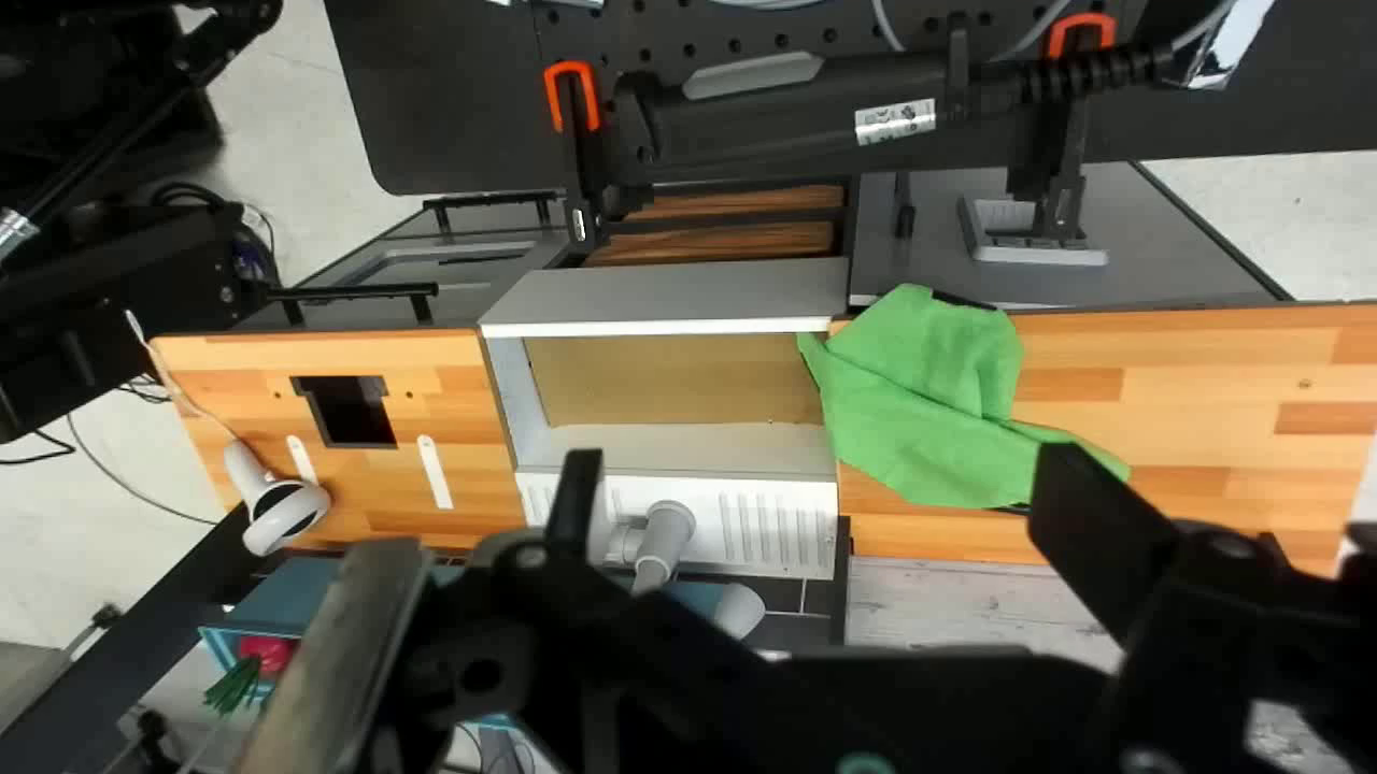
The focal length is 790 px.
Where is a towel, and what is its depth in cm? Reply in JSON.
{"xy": [925, 410], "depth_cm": 65.8}
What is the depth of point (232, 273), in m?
1.439
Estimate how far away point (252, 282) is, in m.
1.484
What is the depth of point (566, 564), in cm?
11.2
